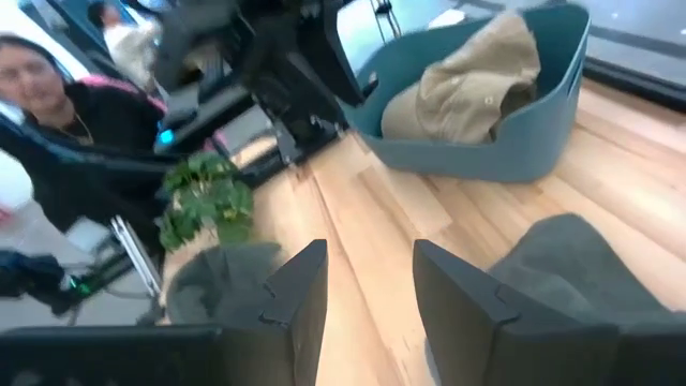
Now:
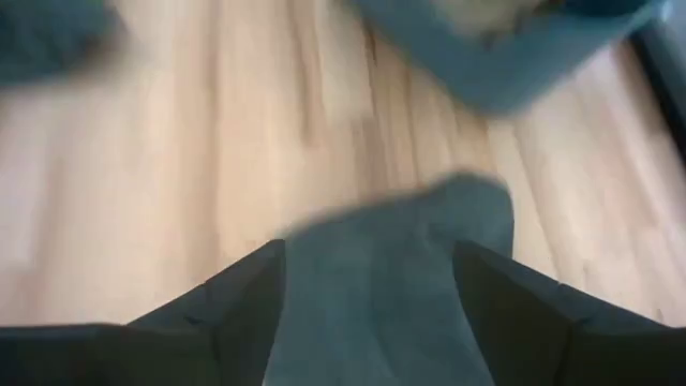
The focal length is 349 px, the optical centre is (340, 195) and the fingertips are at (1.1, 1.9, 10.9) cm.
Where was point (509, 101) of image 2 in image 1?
[541, 163]
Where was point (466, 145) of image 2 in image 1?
[531, 205]
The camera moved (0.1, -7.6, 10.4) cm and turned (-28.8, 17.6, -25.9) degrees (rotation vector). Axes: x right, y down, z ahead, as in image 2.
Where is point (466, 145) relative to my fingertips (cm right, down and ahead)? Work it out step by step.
Same point in image 1: (531, 205)
Lens distortion: small
Without the rotation = (531, 205) rotated by (28.8, -17.6, 25.9) degrees = (434, 91)
Shift in y = 91 - 145 = -54 px
Pixels from centre = 91 - 195 = -104 px
Depth = (focal length · move down - pixels from centre · move ahead) / shift = (349 · (-7.6) - (-104) · 10.4) / (-54) = (-2652.4 - (-1081.6)) / (-54) = -1570.8 / (-54) = 29.1 cm
Right of the camera = (x - centre x) · depth / focal length = (466 - 340) · 29.1 / 349 = 10.5 cm
Down from the camera = (y - centre y) · depth / focal length = (145 - 195) · 29.1 / 349 = -4.2 cm
Offset = (right, down, depth) - fingertips = (10.5, -4.2, 29.1) - (1.1, 1.9, 10.9) = (9.4, -6.1, 18.2) cm
Between the fingers? no
